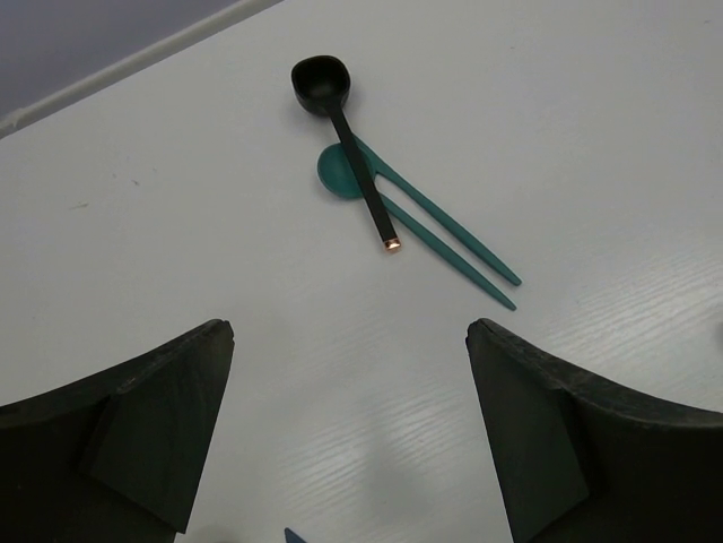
Would a 30cm advance of the TCP along its approach vector fall short of the teal spoon at x=336, y=172? (yes/no)
Answer:
No
so is the teal spoon at x=336, y=172 left of the tool tip or what
(yes/no)
Answer:
Yes
What's the left-right separation from the fingertips to the thin teal utensil at x=462, y=232, in cm?
Answer:
Right 7.2cm
What is the forward (approach-axis) distance from the jaw tips to the black spoon at x=339, y=125, in cm?
Answer:
~22.1cm
